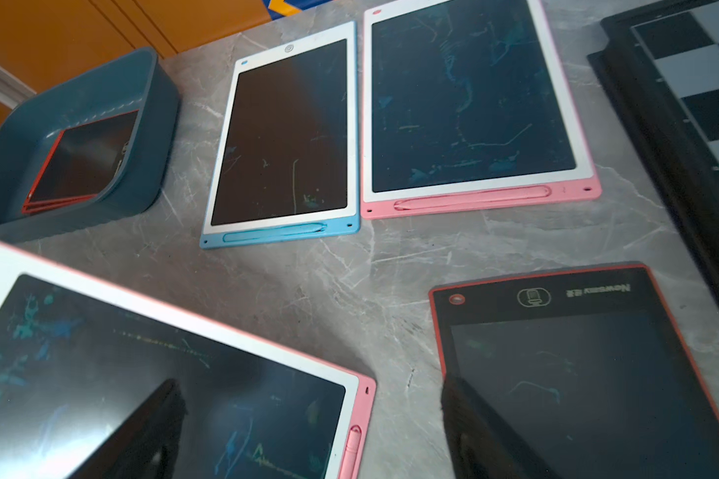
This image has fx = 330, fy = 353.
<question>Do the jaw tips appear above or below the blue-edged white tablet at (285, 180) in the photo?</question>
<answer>In the photo, the jaw tips are below the blue-edged white tablet at (285, 180).</answer>
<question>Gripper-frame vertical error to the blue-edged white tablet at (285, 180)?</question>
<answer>Go 5.6 centimetres down.</answer>
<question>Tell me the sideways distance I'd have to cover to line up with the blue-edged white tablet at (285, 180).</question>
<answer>About 3.5 centimetres to the left, I think.</answer>
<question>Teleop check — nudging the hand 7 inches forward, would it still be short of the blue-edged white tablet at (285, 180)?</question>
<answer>yep</answer>
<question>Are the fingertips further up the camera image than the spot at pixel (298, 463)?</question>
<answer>Yep.</answer>
